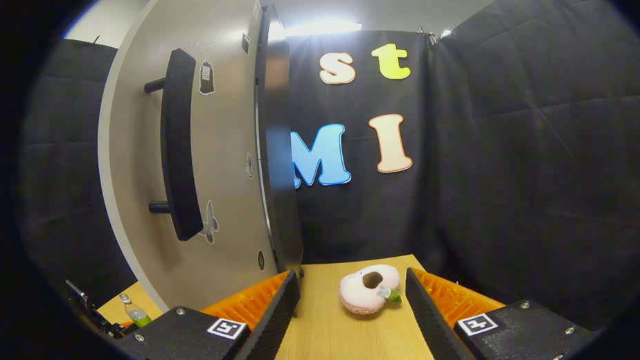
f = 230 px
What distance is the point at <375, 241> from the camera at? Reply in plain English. Estimated at 982 millimeters.
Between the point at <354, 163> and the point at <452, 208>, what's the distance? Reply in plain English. Roughly 495 millimeters.
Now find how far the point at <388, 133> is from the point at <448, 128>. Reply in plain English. That's roughly 286 millimeters.
